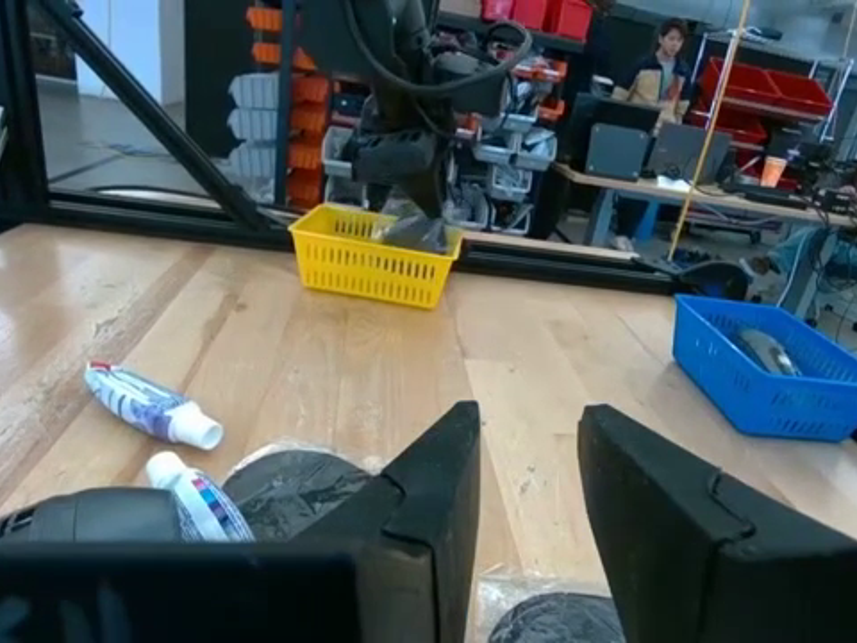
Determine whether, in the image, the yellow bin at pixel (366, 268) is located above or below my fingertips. above
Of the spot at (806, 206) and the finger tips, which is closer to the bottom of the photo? the finger tips
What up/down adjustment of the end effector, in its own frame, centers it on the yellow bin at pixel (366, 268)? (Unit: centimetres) down 7.8 centimetres
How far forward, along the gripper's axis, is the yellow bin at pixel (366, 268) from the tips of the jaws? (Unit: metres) 0.412 metres
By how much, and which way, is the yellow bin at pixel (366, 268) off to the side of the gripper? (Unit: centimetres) left 10.5 centimetres
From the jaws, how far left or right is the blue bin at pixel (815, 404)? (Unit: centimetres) right 22.9 centimetres
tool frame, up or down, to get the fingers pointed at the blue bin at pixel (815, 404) down
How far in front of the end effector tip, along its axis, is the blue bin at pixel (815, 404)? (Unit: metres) 0.268 metres
